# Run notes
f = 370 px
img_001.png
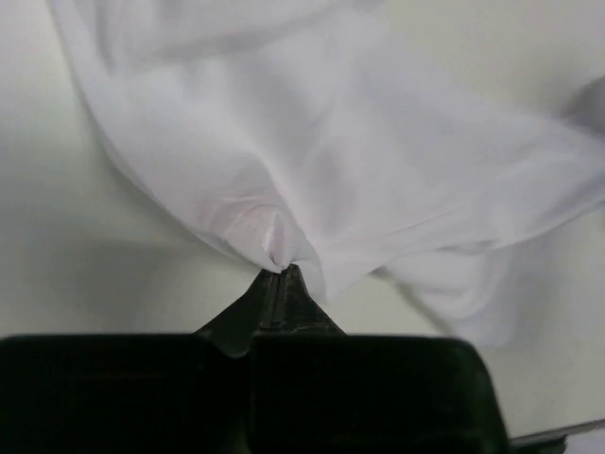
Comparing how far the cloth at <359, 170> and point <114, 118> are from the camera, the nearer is point <114, 118>.
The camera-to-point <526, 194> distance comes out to 32.7 cm.
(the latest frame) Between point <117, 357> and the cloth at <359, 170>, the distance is 24.0 cm.
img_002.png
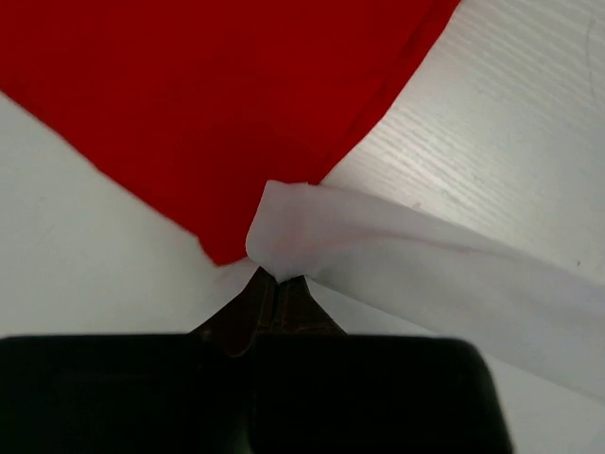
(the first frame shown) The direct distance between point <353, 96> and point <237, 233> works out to 11.7 cm.
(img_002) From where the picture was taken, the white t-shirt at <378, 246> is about 20.7 cm away.
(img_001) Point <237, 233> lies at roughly 22.8 cm from the camera.
